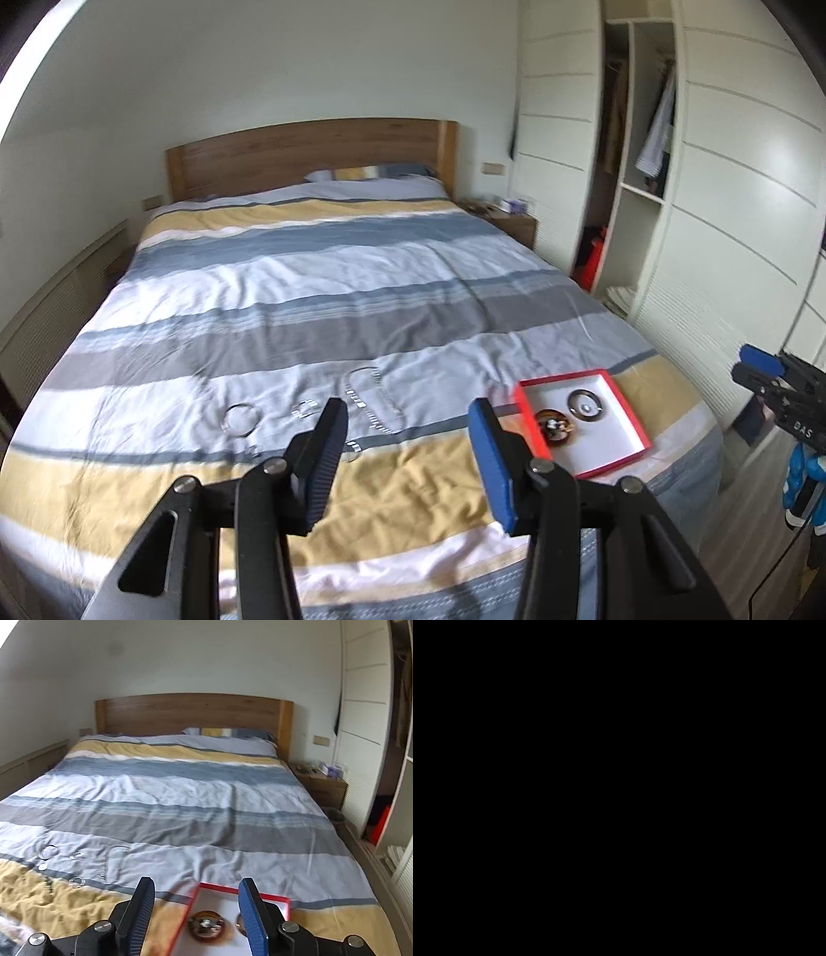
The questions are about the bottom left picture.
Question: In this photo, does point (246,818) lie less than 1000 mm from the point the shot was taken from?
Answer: Yes.

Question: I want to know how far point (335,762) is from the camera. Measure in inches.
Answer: Around 76.6 in.

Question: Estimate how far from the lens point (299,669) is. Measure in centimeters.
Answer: Around 175.7 cm.

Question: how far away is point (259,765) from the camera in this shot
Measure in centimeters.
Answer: Around 148.4 cm.

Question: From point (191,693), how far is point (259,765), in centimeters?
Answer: Around 94.1 cm.

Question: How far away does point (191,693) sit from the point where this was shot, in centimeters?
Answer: Around 190.7 cm.

